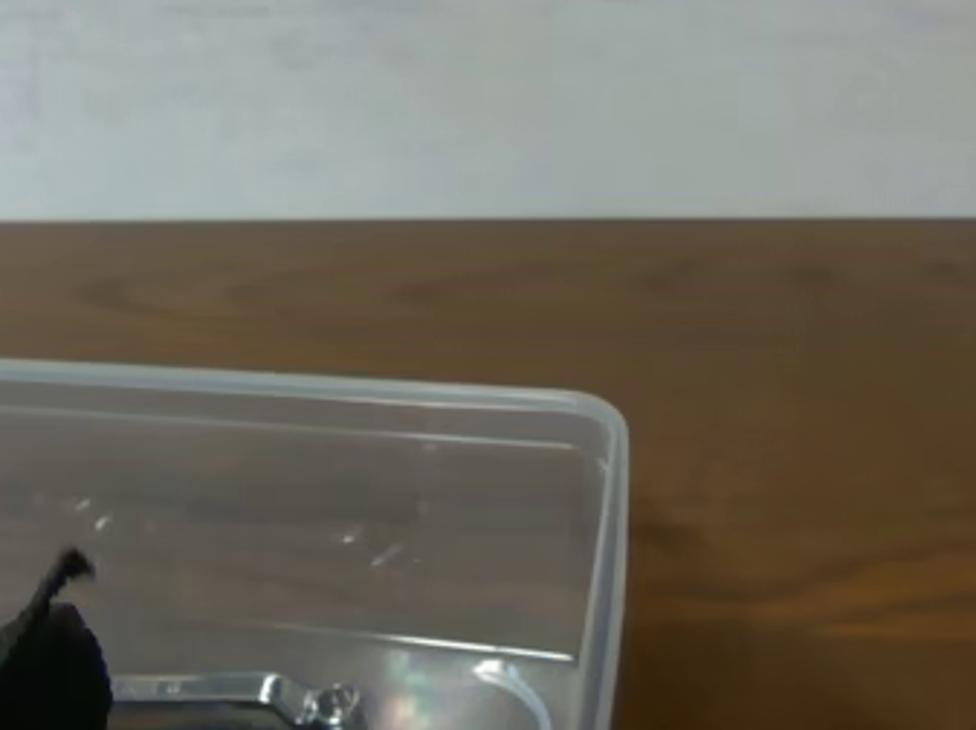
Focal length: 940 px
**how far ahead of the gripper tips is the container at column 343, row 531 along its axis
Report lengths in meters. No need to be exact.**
0.18 meters

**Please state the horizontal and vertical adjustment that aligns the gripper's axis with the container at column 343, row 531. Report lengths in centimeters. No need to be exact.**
7 centimeters to the left, 11 centimeters down

